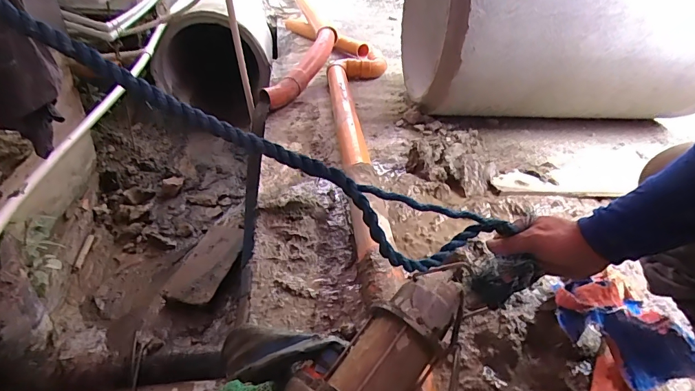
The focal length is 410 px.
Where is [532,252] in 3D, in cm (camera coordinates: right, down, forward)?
(22.9, 7.1, 50.9)

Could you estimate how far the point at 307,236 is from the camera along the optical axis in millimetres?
964

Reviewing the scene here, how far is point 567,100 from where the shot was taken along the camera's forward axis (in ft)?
4.48

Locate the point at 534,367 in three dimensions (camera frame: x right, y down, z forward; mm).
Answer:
(312, 286, 684)

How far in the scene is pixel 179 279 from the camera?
146.0cm

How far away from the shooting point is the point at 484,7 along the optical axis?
1.18 meters

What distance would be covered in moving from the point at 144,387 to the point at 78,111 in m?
1.03

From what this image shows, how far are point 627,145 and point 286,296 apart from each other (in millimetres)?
1340

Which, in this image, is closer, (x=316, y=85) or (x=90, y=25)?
(x=90, y=25)

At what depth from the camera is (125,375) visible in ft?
4.25

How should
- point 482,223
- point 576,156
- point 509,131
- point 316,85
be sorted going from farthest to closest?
point 316,85 > point 509,131 > point 576,156 > point 482,223

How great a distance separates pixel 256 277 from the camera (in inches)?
34.60

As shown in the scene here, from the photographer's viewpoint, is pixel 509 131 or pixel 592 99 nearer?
pixel 592 99

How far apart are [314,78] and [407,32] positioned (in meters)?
0.44

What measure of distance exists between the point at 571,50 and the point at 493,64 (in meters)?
0.23

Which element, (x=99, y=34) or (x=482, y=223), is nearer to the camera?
(x=482, y=223)

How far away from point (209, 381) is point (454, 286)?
1048 mm

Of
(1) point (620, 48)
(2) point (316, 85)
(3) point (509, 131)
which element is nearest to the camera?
(1) point (620, 48)

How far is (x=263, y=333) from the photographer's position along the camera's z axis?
73.3 cm

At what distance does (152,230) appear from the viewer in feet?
5.58

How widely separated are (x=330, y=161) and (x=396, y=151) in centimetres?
22.6

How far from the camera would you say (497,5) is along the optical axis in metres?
1.18

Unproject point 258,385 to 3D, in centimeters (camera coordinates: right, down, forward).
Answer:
(-13.2, 28.3, 60.9)
